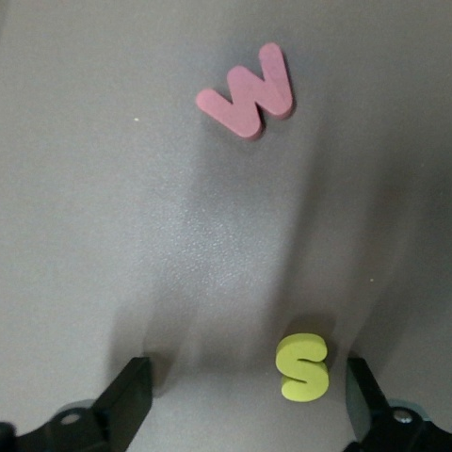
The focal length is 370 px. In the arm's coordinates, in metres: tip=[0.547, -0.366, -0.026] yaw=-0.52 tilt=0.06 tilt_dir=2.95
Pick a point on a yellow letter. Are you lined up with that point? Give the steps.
Yellow letter: at (300, 352)
Where the gripper would land: (248, 368)
Error right in the image ≈ 0.023 m
Error up in the image ≈ 0.018 m
Image right, in the arm's axes = (cos(yaw), sin(yaw)) = (cos(-0.52), sin(-0.52)) = (0.868, -0.497)
Image up, in the arm's axes = (-sin(yaw), cos(yaw)) = (0.497, 0.868)
Move = error right · image right + error up · image up = 0.023 · (0.868, -0.497) + 0.018 · (0.497, 0.868) = (0.029, 0.004) m
New position = tip + move = (0.547, -0.366) + (0.029, 0.004) = (0.576, -0.362) m
Distance to move = √(0.029² + 0.004²) = 0.029 m
Lined up (within 0.02 m)? 0.029 ≥ 0.02, so no
